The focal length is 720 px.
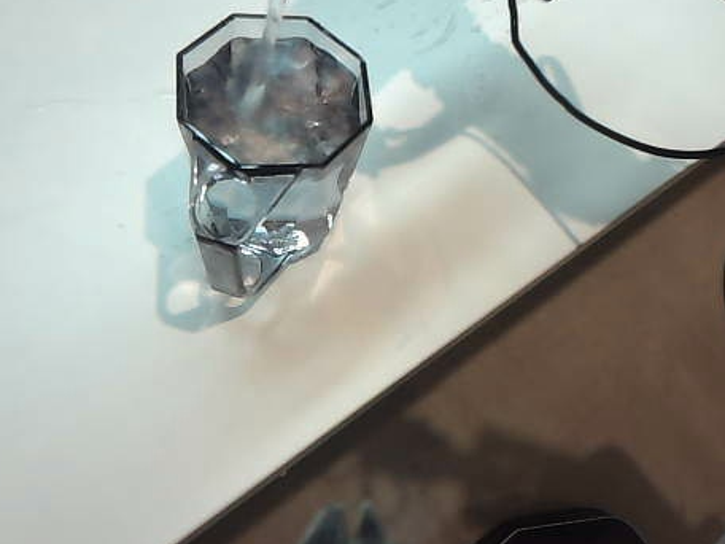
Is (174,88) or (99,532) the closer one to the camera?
(99,532)

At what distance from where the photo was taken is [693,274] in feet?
3.650

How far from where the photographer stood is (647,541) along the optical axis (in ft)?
3.056

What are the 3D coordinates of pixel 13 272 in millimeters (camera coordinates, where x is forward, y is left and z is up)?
(359, 165, 0)

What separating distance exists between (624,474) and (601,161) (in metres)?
0.665

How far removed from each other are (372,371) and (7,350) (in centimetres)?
16.7

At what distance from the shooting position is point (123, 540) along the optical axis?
31.8 cm

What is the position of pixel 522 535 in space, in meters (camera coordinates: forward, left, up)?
(0.879, -0.194, -0.320)

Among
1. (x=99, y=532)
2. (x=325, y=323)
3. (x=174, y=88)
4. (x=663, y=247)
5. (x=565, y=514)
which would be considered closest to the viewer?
(x=99, y=532)

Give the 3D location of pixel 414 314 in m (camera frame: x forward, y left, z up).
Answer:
(0.375, -0.027, -0.022)

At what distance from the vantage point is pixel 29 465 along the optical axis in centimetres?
32.6

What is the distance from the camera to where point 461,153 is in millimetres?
420

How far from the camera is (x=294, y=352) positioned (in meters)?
0.360

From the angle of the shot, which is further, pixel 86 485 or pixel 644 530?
pixel 644 530

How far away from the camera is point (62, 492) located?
1.061 ft

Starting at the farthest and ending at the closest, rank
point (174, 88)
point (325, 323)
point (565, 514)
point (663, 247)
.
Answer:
point (663, 247) → point (565, 514) → point (174, 88) → point (325, 323)

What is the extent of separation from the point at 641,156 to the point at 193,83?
279 mm

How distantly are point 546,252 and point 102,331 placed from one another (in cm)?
23.3

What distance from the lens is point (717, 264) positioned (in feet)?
3.697

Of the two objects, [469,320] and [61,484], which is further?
[469,320]

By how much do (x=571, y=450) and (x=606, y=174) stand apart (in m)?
0.630

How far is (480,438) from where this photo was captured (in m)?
0.949

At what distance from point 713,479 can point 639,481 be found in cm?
11.3
